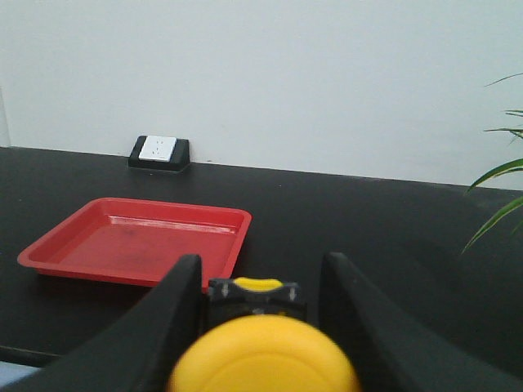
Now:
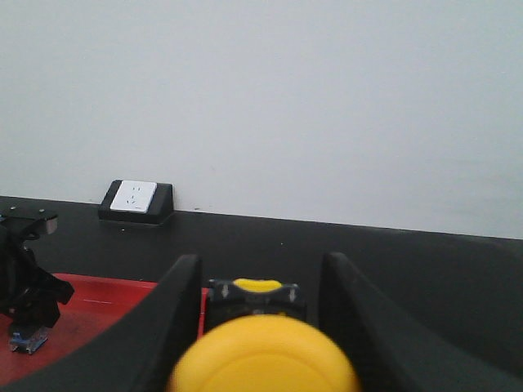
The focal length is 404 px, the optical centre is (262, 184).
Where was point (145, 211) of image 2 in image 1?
[168, 160]
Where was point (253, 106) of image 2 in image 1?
[259, 73]
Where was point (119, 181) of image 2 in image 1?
[144, 136]
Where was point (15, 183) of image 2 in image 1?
[53, 138]
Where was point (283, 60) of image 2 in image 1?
[285, 35]
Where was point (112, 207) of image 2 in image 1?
[140, 156]
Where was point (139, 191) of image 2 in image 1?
[162, 144]
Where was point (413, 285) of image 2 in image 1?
[382, 212]
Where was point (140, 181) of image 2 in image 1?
[162, 136]
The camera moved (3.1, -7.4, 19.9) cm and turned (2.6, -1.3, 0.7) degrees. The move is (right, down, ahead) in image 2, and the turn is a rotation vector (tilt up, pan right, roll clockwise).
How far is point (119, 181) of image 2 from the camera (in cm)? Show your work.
Match in image 1: (144, 136)
Lens distortion: small
Without the rotation = (144, 136) rotated by (-2.6, 1.3, -0.7) degrees = (154, 156)
Shift in x = 154 - 119 = 35 px
Pixels from centre = 154 - 262 = -108 px
Depth = (focal length × move right - pixels from centre × move ahead) / shift = (404 × 3.1 - (-108) × 19.9) / 35 = (1252.4 - (-2149.2)) / 35 = 3401.6 / 35 = 97.2 cm
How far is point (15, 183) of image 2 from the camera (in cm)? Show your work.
Match in image 1: (53, 138)
Lens distortion: small
Without the rotation = (53, 138) rotated by (-2.6, 1.3, -0.7) degrees = (65, 159)
Shift in x = 65 - 15 = 50 px
Pixels from centre = 65 - 262 = -197 px
Depth = (focal length × move right - pixels from centre × move ahead) / shift = (404 × 3.1 - (-197) × 19.9) / 50 = (1252.4 - (-3920.3)) / 50 = 5172.7 / 50 = 103.5 cm
